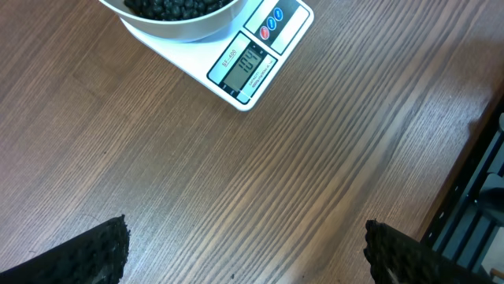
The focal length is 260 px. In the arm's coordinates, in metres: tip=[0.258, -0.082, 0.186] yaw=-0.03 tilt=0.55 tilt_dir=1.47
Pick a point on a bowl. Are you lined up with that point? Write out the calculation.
Bowl: at (184, 31)
Going straight down, the gripper lands at: (244, 188)
Offset right in the image ≈ -0.053 m
Offset up in the image ≈ 0.138 m
Image right, in the arm's axes = (cos(yaw), sin(yaw)) = (cos(-0.03), sin(-0.03)) = (1.000, -0.030)
Image up, in the arm's axes = (-sin(yaw), cos(yaw)) = (0.030, 1.000)
Move = offset right * image right + offset up * image up = -0.053 * (1.000, -0.030) + 0.138 * (0.030, 1.000) = (-0.049, 0.140) m
New position = tip + move = (0.258, -0.082) + (-0.049, 0.140) = (0.209, 0.058) m
Length of the move = sqrt((-0.049)^2 + 0.140^2) = 0.148 m
Lined up (within 0.02 m)? 0.148 >= 0.02, so no
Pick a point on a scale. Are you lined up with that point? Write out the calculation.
Scale: at (233, 60)
Going straight down, the gripper lands at: (244, 188)
Offset right in the image ≈ -0.014 m
Offset up in the image ≈ 0.143 m
Image right, in the arm's axes = (cos(yaw), sin(yaw)) = (cos(-0.03), sin(-0.03)) = (1.000, -0.030)
Image up, in the arm's axes = (-sin(yaw), cos(yaw)) = (0.030, 1.000)
Move = offset right * image right + offset up * image up = -0.014 * (1.000, -0.030) + 0.143 * (0.030, 1.000) = (-0.010, 0.143) m
New position = tip + move = (0.258, -0.082) + (-0.010, 0.143) = (0.248, 0.061) m
Length of the move = sqrt((-0.010)^2 + 0.143^2) = 0.143 m
Lined up (within 0.02 m)? 0.143 >= 0.02, so no
